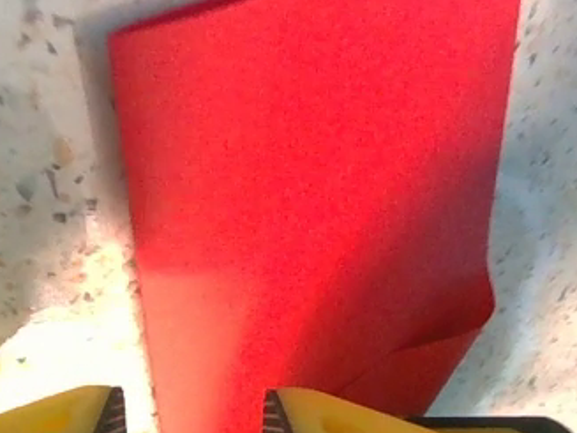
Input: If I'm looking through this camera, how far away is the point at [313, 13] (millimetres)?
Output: Close to 105 mm.
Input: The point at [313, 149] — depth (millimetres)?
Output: Close to 118 mm.
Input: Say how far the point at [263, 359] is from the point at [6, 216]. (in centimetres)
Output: 6.2 cm or so.
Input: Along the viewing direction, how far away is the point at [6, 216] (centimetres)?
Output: 8.7 cm, roughly.
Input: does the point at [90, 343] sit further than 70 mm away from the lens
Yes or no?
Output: Yes.
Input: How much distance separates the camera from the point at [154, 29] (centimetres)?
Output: The point at [154, 29] sits about 8.6 cm away.
